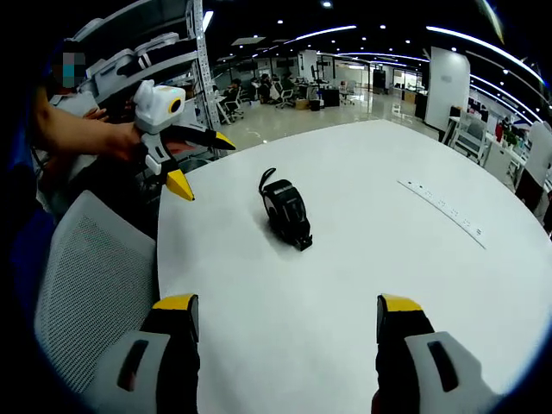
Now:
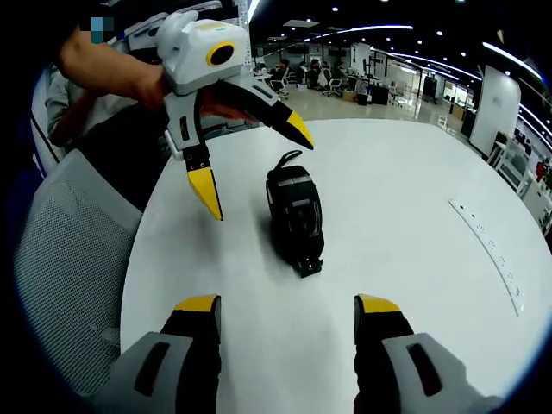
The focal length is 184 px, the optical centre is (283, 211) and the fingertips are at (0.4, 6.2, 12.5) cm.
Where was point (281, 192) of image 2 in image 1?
[278, 197]
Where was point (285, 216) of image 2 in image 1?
[283, 211]
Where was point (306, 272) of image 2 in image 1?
[303, 246]
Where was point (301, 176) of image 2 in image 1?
[287, 185]
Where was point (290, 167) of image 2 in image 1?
[278, 181]
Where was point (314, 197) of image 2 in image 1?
[298, 196]
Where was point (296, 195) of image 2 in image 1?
[287, 197]
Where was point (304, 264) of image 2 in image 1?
[300, 241]
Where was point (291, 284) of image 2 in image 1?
[294, 257]
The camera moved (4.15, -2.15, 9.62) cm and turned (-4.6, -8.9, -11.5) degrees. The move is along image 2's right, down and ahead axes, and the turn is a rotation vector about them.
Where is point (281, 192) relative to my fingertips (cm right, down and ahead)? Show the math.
Match in image 1: (278, 197)
Lens distortion: small
Without the rotation = (278, 197) rotated by (4.6, 8.9, 11.5) degrees = (311, 184)
Shift in x = 311 - 281 = 30 px
Pixels from centre = 311 - 283 = 28 px
Depth = (focal length * move right - pixels from centre * move ahead) / shift = (184 * 4.15 - 28 * 9.62) / 30 = (763.6 - 269.36) / 30 = 494.24 / 30 = 16.5 cm
Right of the camera = (x - centre x) * depth / focal length = (281 - 283) * 16.5 / 184 = -0.2 cm
Down from the camera = (y - centre y) * depth / focal length = (192 - 211) * 16.5 / 184 = -1.7 cm
From the fingertips = (right, down, depth) - fingertips = (-0.2, -1.7, 16.5) - (0.4, 6.2, 12.5) = (-0.6, -7.9, 4.0) cm
Would the fingertips close on that exact spot? no
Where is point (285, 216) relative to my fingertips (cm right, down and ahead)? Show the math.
Match in image 1: (283, 211)
Lens distortion: small
Without the rotation = (283, 211) rotated by (4.6, 8.9, 11.5) degrees = (313, 199)
Shift in x = 313 - 285 = 28 px
Pixels from centre = 313 - 283 = 30 px
Depth = (focal length * move right - pixels from centre * move ahead) / shift = (184 * 4.15 - 30 * 9.62) / 28 = (763.6 - 288.6) / 28 = 475 / 28 = 17.0 cm
Right of the camera = (x - centre x) * depth / focal length = (285 - 283) * 17.0 / 184 = 0.2 cm
Down from the camera = (y - centre y) * depth / focal length = (216 - 211) * 17.0 / 184 = 0.5 cm
From the fingertips = (right, down, depth) - fingertips = (0.2, 0.5, 17.0) - (0.4, 6.2, 12.5) = (-0.2, -5.7, 4.5) cm
Would the fingertips close on that exact spot? no
